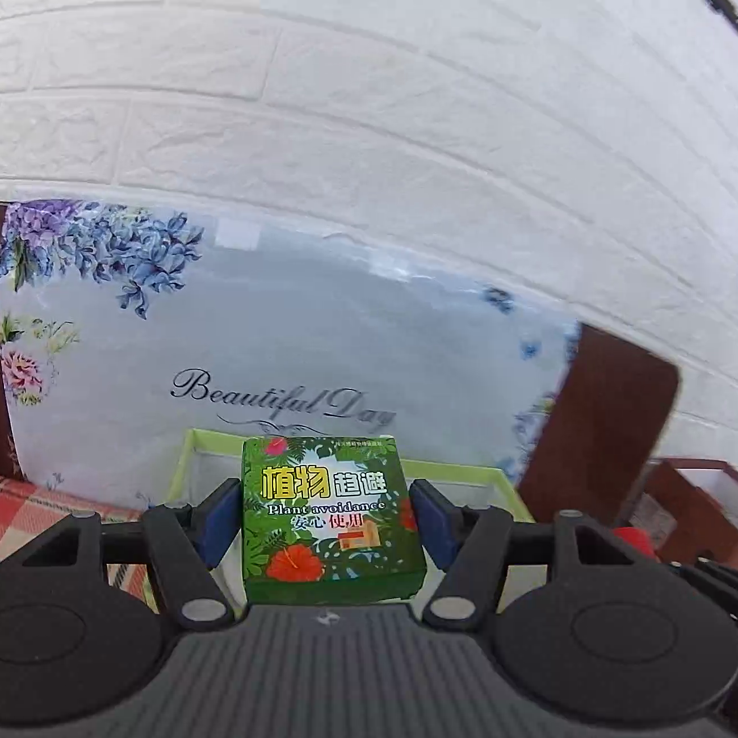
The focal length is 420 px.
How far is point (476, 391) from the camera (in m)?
0.33
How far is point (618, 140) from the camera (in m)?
0.26
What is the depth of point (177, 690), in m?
0.04
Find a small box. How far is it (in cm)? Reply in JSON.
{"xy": [327, 521], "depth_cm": 12.6}
